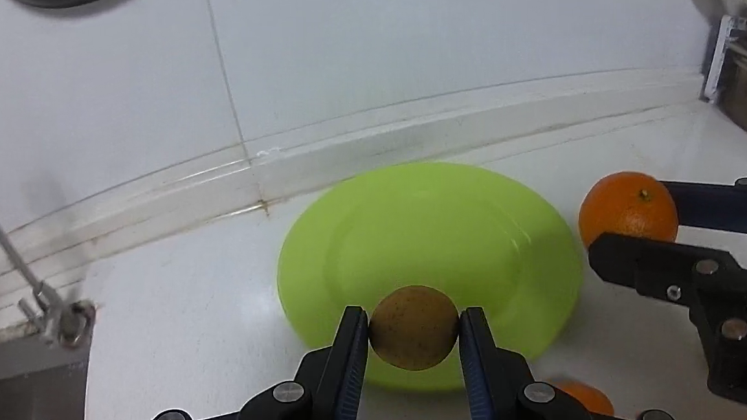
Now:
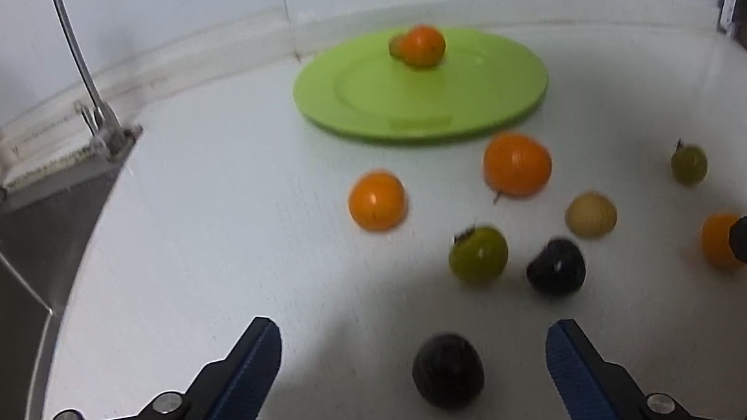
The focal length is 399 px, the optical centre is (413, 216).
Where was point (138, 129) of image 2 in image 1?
[88, 305]
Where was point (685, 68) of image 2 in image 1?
[690, 176]
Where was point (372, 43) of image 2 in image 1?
[358, 196]
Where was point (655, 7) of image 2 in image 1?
[646, 90]
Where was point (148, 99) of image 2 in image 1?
[92, 256]
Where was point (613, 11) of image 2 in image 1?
[606, 103]
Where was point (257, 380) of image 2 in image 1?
on the gripper
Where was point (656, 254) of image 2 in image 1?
out of view
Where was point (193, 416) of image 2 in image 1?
on the gripper
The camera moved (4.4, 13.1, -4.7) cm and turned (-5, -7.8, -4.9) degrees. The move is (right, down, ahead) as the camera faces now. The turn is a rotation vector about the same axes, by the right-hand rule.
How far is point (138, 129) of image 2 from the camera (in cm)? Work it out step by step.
Match in image 1: (88, 305)
Lens distortion: too large to triangulate
Depth by eye ≈ 35.4 cm
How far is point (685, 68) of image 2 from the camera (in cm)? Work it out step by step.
Match in image 1: (690, 176)
Lens distortion: too large to triangulate
Depth by eye ≈ 37.4 cm
